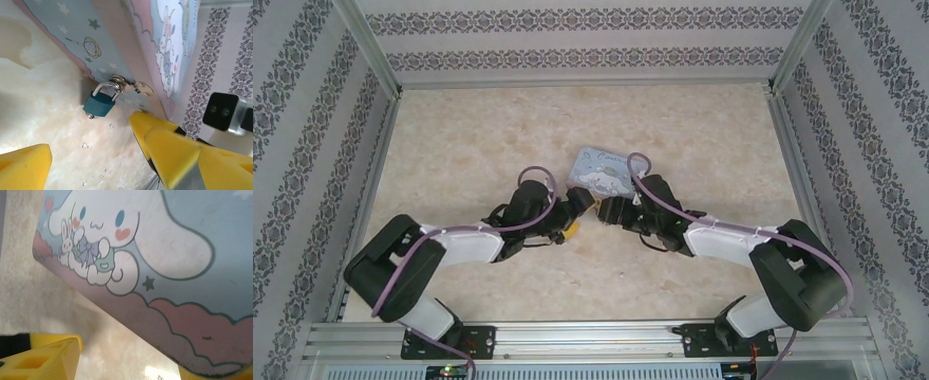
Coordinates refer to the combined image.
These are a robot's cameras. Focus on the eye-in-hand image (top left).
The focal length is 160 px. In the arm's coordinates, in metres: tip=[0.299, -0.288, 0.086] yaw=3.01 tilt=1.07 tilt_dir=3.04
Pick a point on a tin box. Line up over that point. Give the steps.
Tin box: at (79, 27)
Going straight down, the gripper lands at: (46, 120)
Gap right in the picture: about 0.008 m
Gap up in the picture: about 0.069 m
Picture right, in the arm's axes = (cos(yaw), sin(yaw)) = (cos(3.01), sin(3.01)) = (-0.991, 0.131)
Picture up, in the arm's axes = (-sin(yaw), cos(yaw)) = (-0.131, -0.991)
Move = gap right * picture right + gap up * picture up = 0.008 * (-0.991, 0.131) + 0.069 * (-0.131, -0.991) = (-0.017, -0.067) m
Goal = tip + move = (0.299, -0.288) + (-0.017, -0.067) = (0.282, -0.355) m
Length of the move = sqrt((-0.017)^2 + (-0.067)^2) = 0.069 m
Lined up before the move (within 0.02 m)? 0.069 >= 0.02, so no
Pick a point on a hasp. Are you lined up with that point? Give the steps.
Hasp: at (130, 85)
Going straight down, the gripper lands at: (46, 120)
Gap right in the picture: about 0.046 m
Gap up in the picture: about 0.025 m
Picture right, in the arm's axes = (cos(yaw), sin(yaw)) = (cos(3.01), sin(3.01)) = (-0.991, 0.131)
Picture up, in the arm's axes = (-sin(yaw), cos(yaw)) = (-0.131, -0.991)
Move = gap right * picture right + gap up * picture up = 0.046 * (-0.991, 0.131) + 0.025 * (-0.131, -0.991) = (-0.049, -0.019) m
Goal = tip + move = (0.299, -0.288) + (-0.049, -0.019) = (0.250, -0.307) m
Length of the move = sqrt((-0.049)^2 + (-0.019)^2) = 0.053 m
Lined up (within 0.02 m)? 0.053 >= 0.02, so no
